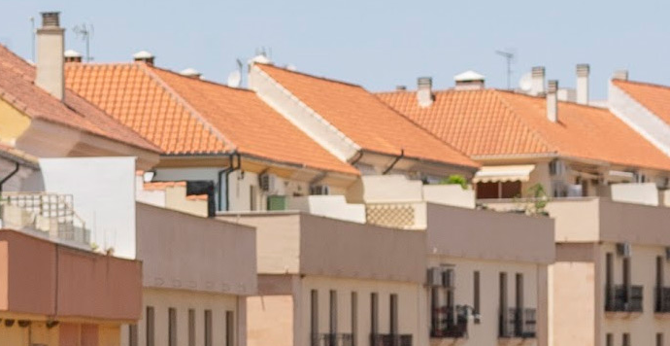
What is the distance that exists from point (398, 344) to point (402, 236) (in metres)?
2.45

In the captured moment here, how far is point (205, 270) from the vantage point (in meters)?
56.0

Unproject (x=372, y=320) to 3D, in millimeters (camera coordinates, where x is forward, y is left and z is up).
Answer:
(71002, -839, -3301)

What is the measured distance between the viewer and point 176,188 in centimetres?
5941

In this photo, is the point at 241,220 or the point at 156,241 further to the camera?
the point at 241,220

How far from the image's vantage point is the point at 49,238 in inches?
1630

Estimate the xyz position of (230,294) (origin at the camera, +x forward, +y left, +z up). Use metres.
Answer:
(58.40, 1.93, -2.23)

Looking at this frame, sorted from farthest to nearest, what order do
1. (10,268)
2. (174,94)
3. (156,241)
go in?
(174,94) > (156,241) > (10,268)

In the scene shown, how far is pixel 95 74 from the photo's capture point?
79491mm

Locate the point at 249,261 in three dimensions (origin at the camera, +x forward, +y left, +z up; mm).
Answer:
(59051, 1603, -1657)

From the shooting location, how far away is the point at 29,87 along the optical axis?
61772 millimetres

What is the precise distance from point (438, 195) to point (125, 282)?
3467 cm

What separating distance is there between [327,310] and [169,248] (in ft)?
50.2

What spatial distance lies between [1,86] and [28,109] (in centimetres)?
123

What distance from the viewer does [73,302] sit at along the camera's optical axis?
137ft

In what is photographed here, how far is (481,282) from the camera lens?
78413mm

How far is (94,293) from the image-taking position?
43.3 meters

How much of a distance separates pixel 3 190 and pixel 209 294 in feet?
31.6

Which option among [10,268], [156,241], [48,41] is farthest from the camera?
[48,41]

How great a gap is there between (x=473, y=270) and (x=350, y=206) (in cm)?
654

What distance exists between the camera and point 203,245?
5559cm

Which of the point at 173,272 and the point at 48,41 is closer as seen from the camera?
the point at 173,272

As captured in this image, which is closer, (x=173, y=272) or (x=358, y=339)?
(x=173, y=272)
